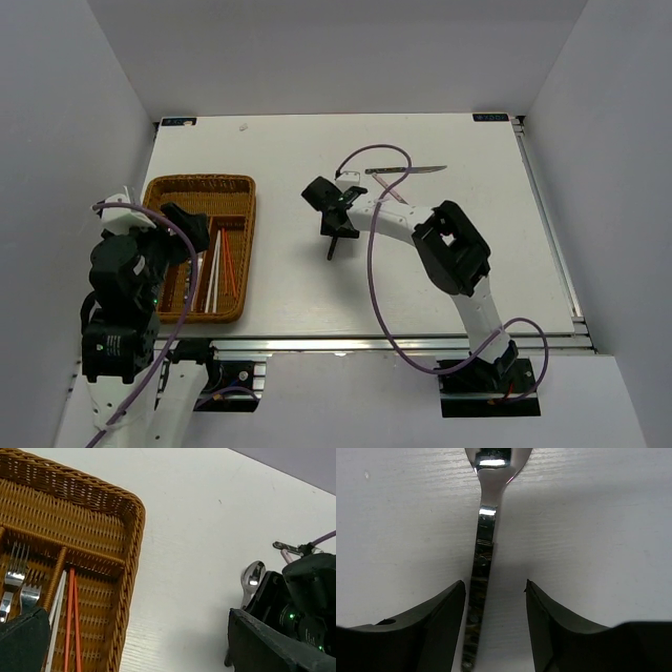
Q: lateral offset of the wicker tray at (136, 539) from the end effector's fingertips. 1.5 centimetres left
